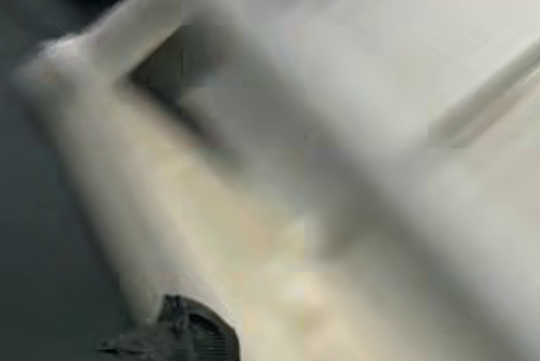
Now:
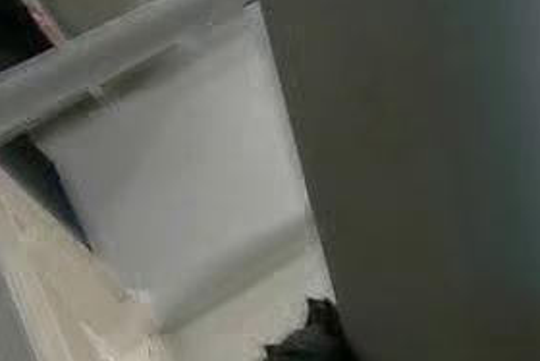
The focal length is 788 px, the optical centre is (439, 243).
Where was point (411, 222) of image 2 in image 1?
moved
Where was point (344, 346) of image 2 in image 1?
on the gripper
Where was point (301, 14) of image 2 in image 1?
on the gripper
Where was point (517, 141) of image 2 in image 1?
moved
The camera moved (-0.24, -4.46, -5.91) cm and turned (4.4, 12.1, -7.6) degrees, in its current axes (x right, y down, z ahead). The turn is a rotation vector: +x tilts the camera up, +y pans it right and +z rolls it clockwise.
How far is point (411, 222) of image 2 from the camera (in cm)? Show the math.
In image 1: it moved, so can't triangulate
Estimated depth ≈ 7.2 cm
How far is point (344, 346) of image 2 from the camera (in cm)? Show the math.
In image 1: it moves with the camera, so can't triangulate
Estimated depth ≈ 8.5 cm
